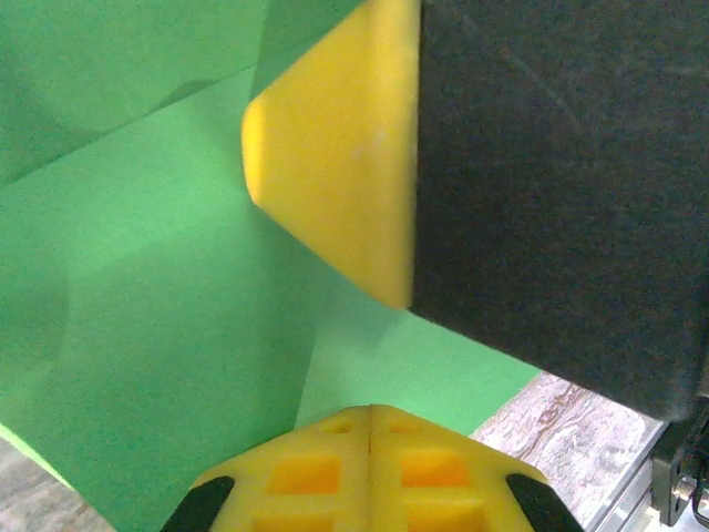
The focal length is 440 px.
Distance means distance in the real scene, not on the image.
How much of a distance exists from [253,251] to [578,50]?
0.195ft

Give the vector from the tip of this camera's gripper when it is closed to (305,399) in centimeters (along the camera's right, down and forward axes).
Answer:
(-1.3, -0.6, 0.1)

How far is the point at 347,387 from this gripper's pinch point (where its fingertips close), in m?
0.011

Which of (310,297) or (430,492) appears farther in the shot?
(310,297)

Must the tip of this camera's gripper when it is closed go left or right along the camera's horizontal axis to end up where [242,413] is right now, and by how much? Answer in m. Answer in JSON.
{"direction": "left", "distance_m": 0.025}

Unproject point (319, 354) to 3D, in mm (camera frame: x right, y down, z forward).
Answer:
(-9, 19, 94)

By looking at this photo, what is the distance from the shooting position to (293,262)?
8.6cm

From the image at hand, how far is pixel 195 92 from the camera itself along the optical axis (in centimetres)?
6.9

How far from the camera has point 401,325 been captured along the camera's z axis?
0.348 ft

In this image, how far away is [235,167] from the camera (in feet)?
0.247

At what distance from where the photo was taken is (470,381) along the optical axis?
126 mm

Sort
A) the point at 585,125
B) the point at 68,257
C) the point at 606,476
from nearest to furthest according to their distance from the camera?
the point at 585,125 < the point at 68,257 < the point at 606,476

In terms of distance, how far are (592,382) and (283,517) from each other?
4.4 cm

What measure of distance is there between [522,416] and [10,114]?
156 mm

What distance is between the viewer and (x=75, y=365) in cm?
6.7

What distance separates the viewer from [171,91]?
0.067 m

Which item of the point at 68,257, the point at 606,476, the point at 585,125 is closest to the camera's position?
the point at 585,125

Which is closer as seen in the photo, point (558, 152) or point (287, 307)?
point (558, 152)

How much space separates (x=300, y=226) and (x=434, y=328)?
0.062 meters

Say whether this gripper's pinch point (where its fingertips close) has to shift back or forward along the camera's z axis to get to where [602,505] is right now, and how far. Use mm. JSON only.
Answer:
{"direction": "forward", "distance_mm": 122}

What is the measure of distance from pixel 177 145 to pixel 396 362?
0.069 m

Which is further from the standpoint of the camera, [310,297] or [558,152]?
[310,297]

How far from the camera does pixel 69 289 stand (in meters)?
0.065

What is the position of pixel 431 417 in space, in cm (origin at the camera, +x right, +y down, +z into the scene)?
(2.0, 4.1, 12.0)

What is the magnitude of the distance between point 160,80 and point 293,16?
0.026 m

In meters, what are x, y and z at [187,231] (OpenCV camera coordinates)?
(-0.029, -0.006, 0.073)

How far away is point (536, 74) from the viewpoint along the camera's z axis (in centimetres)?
4.1
